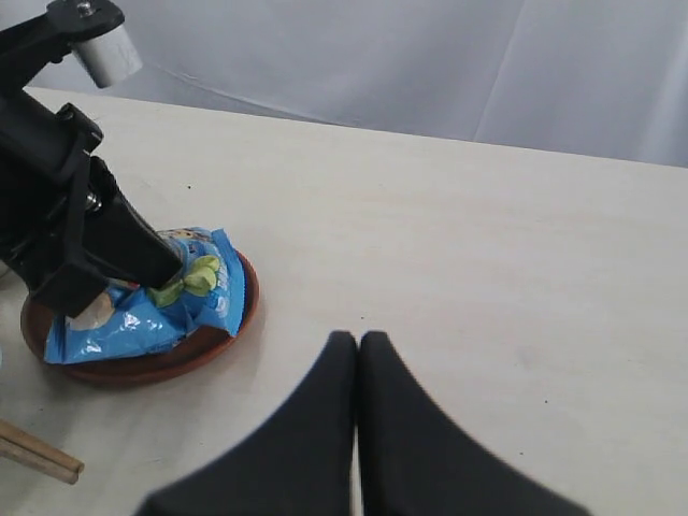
1. Pixel column 475, row 253: less than 80 centimeters from camera? Yes or no?
Yes.
2. Say the depth of pixel column 464, row 461.
About 6.8 centimeters.
3. Check: pixel column 382, row 249 nearer than 30 centimeters to camera? Yes or no?
No.
4. I need the actual distance from pixel column 407, row 419 to pixel column 382, row 249, not the on-screen one.
About 38.7 centimeters.
5. Which one is deeper in the image, pixel column 100, row 415 or pixel column 286, row 460?
Pixel column 100, row 415.
6. So how far away from us is pixel column 407, row 419 in this picture?
About 7.9 centimeters.
7. Need depth of pixel column 435, row 110 from the camera.
About 89.1 centimeters.
8. Give an estimate of the distance between pixel column 464, row 461 and pixel column 435, row 110.
About 87.0 centimeters.
